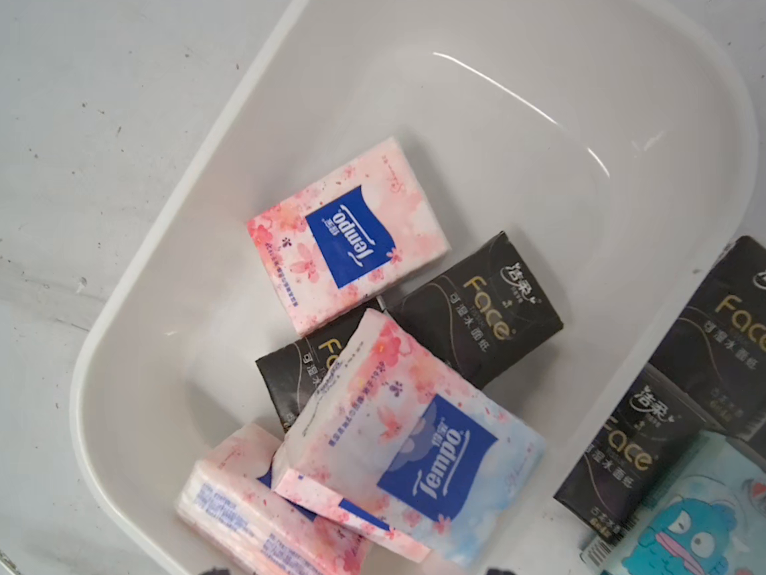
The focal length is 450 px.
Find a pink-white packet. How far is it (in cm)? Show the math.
Position in the image: (348, 244)
Opposite edges: (272, 280), (423, 193)
Apparent span = √((423 - 272)² + (280 - 193)²) = 174 px
Real span ≈ 7.3 cm
Depth = focal length × real span / apparent span = 450 × 7.3 / 174 = 18.9 cm
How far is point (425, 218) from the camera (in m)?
0.19
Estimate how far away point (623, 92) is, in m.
0.18
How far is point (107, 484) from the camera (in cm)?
16.9
